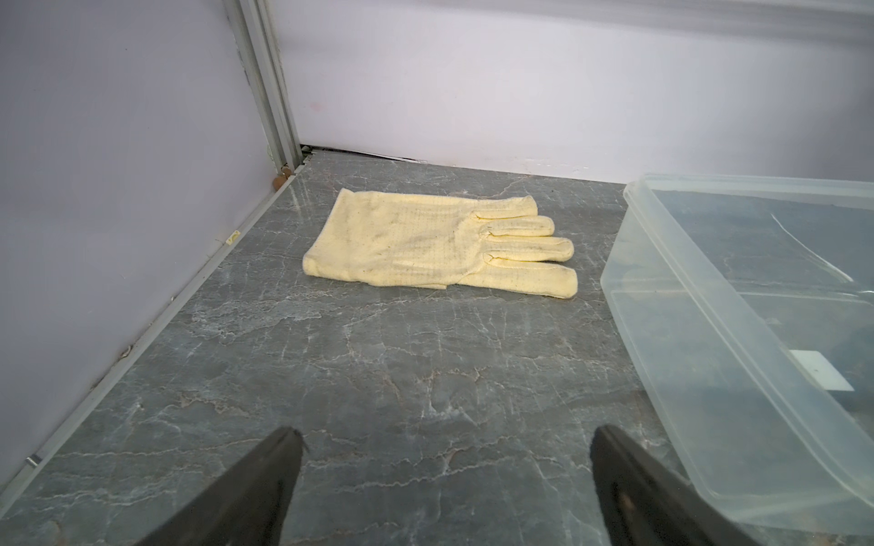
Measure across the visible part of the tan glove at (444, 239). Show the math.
True size ≈ 24.5 cm
Edges: (321, 232), (572, 248)
Size in pixels = sqrt((572 - 321)^2 + (248 - 232)^2) = 252 px
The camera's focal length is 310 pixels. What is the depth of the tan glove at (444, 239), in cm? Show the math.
Distance from the camera = focal length * true size / size in pixels = 310 * 24.5 / 252 = 30.1 cm
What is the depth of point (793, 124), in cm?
39.1
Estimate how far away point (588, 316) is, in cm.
25.6
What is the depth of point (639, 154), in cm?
42.5
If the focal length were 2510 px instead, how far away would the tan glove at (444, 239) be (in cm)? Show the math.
Distance from the camera = focal length * true size / size in pixels = 2510 * 24.5 / 252 = 244.0 cm
